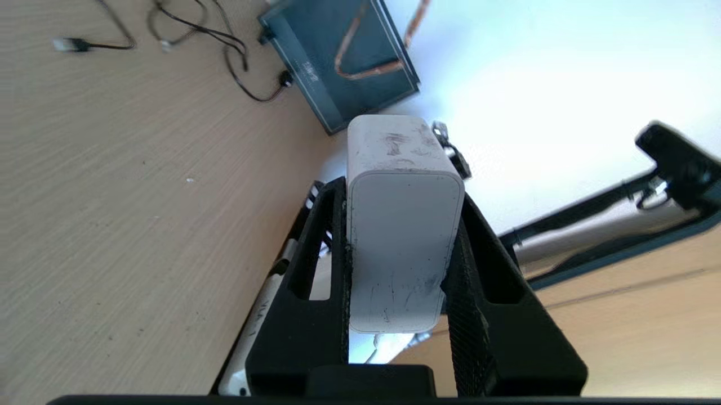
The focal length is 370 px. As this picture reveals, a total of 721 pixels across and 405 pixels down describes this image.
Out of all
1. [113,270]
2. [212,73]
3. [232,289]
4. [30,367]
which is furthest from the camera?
[212,73]

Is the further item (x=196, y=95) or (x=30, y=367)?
(x=196, y=95)

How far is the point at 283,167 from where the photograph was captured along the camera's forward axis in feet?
2.308

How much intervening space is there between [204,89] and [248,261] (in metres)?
0.279

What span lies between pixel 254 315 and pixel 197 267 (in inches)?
4.11

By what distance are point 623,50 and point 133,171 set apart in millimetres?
931

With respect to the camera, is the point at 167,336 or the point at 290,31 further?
the point at 290,31

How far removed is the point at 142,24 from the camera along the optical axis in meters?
0.508

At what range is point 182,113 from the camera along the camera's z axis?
51.7 centimetres

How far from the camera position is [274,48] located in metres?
0.849

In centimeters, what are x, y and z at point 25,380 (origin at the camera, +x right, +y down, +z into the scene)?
(-25.4, 13.1, 28.1)

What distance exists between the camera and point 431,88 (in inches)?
34.48

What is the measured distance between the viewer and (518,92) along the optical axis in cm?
85.0

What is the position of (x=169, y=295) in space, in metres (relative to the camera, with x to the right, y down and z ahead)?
(-0.211, 0.097, 0.408)

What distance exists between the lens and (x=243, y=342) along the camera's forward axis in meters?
0.467

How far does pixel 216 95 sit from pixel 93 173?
0.876ft

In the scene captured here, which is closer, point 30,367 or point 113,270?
point 30,367

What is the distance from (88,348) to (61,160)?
179 mm

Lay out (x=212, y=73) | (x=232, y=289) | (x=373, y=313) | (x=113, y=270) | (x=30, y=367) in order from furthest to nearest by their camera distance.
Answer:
(x=212, y=73) > (x=232, y=289) > (x=113, y=270) > (x=30, y=367) > (x=373, y=313)

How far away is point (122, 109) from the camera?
43.3cm

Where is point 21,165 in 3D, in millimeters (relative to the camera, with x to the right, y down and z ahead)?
(-297, -37, 323)

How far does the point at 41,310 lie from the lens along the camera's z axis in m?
0.303

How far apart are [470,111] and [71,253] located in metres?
0.815
